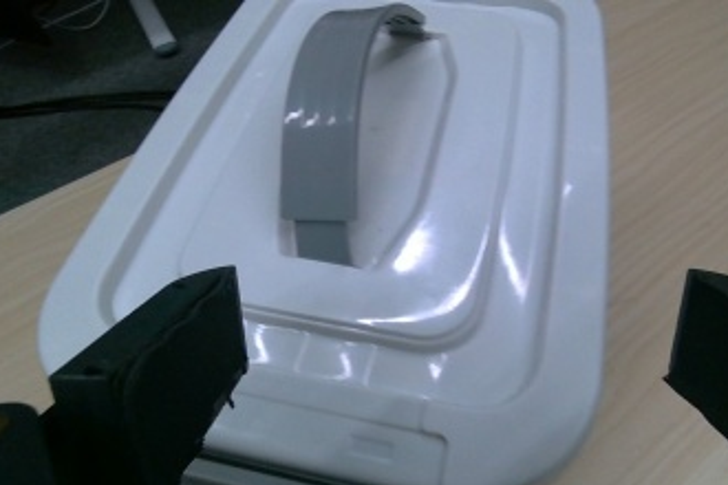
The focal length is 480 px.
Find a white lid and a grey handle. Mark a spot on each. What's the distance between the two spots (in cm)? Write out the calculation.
White lid: at (420, 386), depth ≈ 14.2 cm
Grey handle: at (327, 73), depth ≈ 15.6 cm
Difference in the image plane ≈ 10.3 cm
Depth difference = 15.6 - 14.2 = 1.4 cm
Distance = √(difference in the image plane² + depth difference²) = √(10.3² + 1.4²) = 10.4 cm
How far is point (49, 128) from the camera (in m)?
1.306
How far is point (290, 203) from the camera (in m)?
0.154
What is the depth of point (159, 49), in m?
1.441
